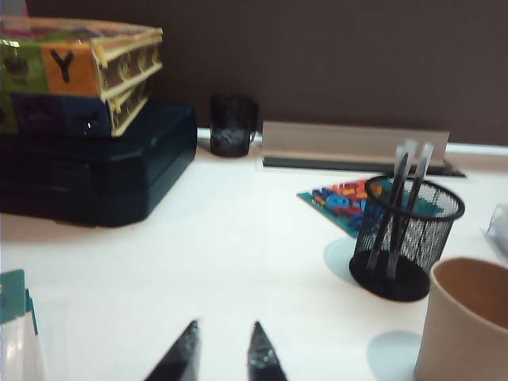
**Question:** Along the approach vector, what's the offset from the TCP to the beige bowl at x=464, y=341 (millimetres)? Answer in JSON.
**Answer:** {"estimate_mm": 86}

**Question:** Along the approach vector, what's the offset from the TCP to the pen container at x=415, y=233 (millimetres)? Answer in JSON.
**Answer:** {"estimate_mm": 199}

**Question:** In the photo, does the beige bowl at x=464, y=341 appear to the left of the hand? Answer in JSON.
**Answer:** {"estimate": false}

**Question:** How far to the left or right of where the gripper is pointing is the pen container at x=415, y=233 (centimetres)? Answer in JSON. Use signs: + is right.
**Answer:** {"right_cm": 14.4}

